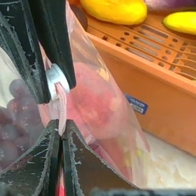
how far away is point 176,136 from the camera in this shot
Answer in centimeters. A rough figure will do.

The depth is 41 centimeters.

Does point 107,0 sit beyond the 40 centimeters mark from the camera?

yes

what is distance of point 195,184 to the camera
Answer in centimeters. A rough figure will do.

43 centimeters from the camera.

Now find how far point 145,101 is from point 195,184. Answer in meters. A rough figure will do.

I'd say 0.14 meters.

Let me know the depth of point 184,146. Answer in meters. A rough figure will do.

Approximately 0.42 meters.

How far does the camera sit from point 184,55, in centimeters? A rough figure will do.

That's 53 centimeters.

